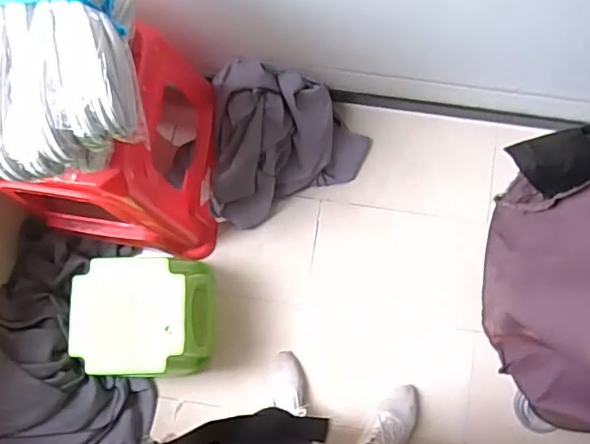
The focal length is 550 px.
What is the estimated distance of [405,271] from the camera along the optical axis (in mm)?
1370

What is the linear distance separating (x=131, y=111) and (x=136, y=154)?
0.697 feet

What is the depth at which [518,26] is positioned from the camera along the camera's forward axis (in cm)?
101.4

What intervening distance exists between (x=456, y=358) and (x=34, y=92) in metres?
1.069

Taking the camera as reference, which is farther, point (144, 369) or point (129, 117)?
point (144, 369)

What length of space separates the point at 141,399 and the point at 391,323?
2.052 ft

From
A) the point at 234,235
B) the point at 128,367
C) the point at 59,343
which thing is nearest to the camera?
the point at 128,367

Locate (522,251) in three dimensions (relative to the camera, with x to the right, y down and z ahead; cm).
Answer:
(41.0, 5.2, 98.5)

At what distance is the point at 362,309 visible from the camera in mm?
1356

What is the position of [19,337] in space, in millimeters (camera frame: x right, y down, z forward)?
(-574, 239, 1140)

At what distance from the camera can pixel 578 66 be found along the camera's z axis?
98.3 centimetres

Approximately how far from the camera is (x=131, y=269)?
3.383 ft

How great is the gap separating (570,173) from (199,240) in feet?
2.623

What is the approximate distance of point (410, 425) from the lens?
124.3cm

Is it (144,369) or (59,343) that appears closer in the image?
(144,369)

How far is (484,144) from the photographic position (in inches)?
52.70

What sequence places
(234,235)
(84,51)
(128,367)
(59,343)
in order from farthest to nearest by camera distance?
(234,235), (59,343), (128,367), (84,51)

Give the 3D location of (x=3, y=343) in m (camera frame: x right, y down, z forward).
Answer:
(-0.604, 0.251, 1.133)

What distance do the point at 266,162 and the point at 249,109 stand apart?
13.0 cm

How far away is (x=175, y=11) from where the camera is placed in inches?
43.94

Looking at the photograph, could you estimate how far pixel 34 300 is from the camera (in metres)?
1.237

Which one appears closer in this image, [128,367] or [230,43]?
[128,367]

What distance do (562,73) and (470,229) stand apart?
450mm
